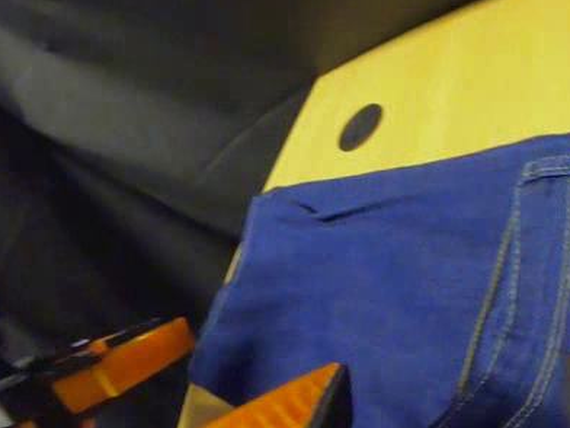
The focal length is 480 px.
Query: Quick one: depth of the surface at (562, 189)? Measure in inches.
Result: 6.5 inches, roughly.
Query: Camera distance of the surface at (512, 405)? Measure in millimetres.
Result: 148 millimetres, roughly.
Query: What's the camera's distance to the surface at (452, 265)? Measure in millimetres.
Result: Roughly 215 millimetres.
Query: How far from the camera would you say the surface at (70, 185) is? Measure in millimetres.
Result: Roughly 737 millimetres.
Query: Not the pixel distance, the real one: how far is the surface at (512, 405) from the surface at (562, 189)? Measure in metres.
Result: About 0.102 metres.
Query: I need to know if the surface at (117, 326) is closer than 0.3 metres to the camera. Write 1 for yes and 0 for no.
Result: 0
